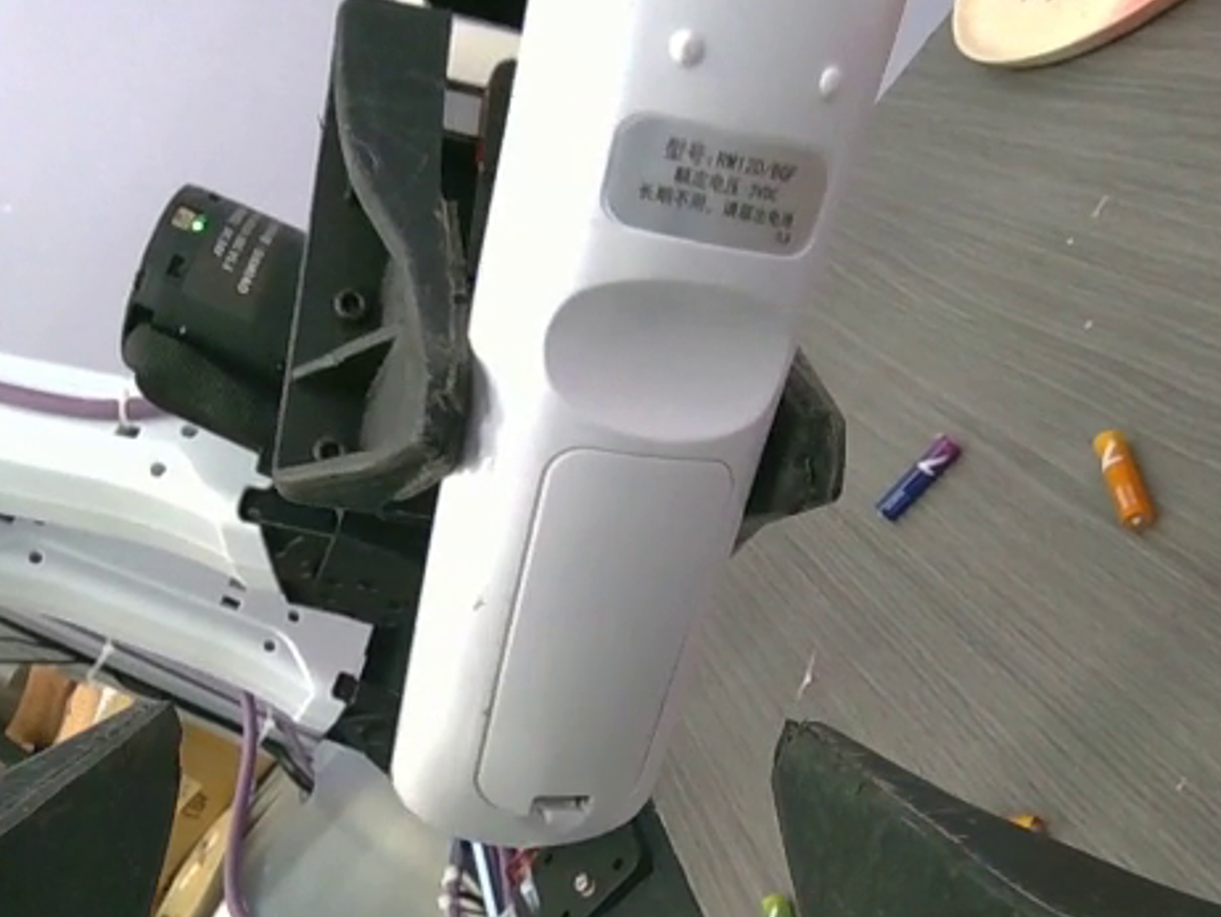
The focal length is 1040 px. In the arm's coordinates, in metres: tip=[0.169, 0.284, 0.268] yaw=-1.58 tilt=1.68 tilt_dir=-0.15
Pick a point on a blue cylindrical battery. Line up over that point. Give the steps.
Blue cylindrical battery: at (944, 447)
Going straight down, the gripper lands at: (511, 750)
Offset right in the image ≈ 0.028 m
Offset up in the image ≈ 0.285 m
Image right, in the arm's axes = (cos(yaw), sin(yaw)) = (cos(-1.58), sin(-1.58)) = (-0.009, -1.000)
Image up, in the arm's axes = (-sin(yaw), cos(yaw)) = (1.000, -0.009)
Move = offset right · image right + offset up · image up = 0.028 · (-0.009, -1.000) + 0.285 · (1.000, -0.009) = (0.285, -0.031) m
New position = tip + move = (0.169, 0.284) + (0.285, -0.031) = (0.454, 0.253) m
Length of the move = √(0.285² + (-0.031)²) = 0.287 m
Lined up already (within 0.02 m)? 0.287 ≥ 0.02, so no
